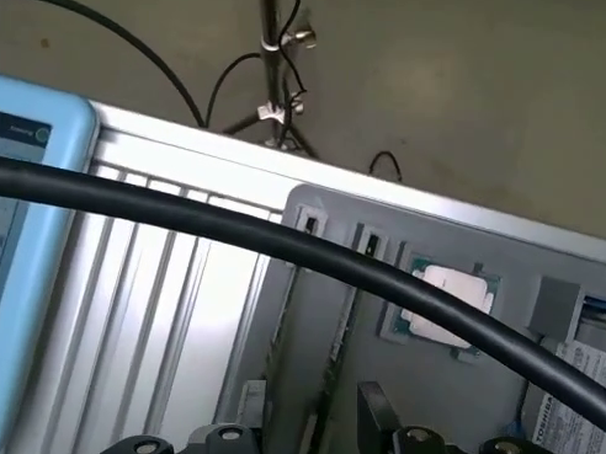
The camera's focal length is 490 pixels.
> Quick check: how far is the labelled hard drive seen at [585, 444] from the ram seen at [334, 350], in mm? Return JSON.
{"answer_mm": 130}
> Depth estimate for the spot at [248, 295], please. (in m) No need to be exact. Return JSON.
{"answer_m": 0.30}
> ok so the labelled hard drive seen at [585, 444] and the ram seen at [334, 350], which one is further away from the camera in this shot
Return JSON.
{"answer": "ram"}
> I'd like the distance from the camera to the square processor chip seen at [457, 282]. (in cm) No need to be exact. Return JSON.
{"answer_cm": 29}
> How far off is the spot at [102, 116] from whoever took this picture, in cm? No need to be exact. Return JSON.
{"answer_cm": 30}
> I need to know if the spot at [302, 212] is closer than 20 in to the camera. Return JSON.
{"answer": true}
